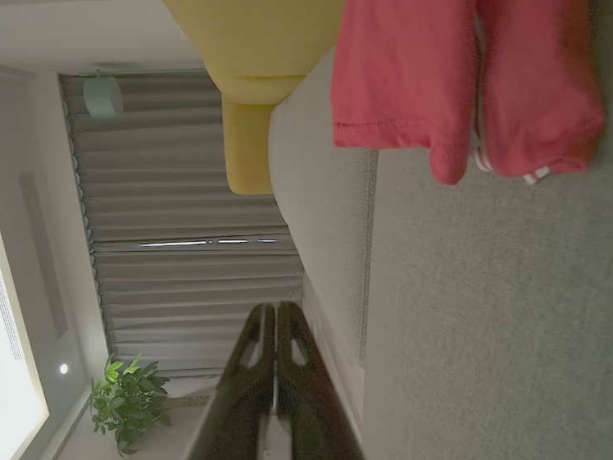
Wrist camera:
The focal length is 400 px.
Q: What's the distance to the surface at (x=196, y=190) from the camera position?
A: 367 centimetres.
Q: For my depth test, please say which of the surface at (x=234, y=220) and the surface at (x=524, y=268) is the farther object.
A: The surface at (x=234, y=220).
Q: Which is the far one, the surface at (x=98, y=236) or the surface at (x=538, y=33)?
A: The surface at (x=98, y=236).
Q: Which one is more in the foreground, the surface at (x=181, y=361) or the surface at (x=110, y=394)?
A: The surface at (x=110, y=394).
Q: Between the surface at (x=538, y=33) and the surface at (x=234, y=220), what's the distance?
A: 371 centimetres.
